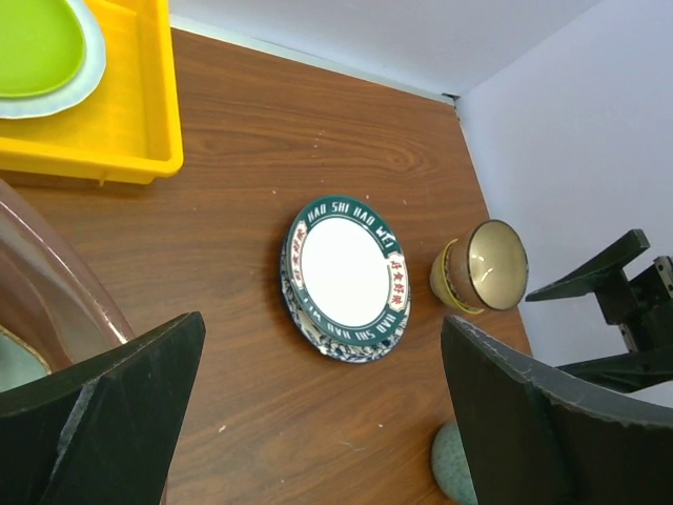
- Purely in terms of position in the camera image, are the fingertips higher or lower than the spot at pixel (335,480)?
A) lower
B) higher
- B
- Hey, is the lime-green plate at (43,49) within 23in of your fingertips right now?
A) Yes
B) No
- A
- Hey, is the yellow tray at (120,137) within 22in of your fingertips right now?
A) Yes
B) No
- A
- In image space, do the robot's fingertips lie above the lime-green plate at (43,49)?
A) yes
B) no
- B
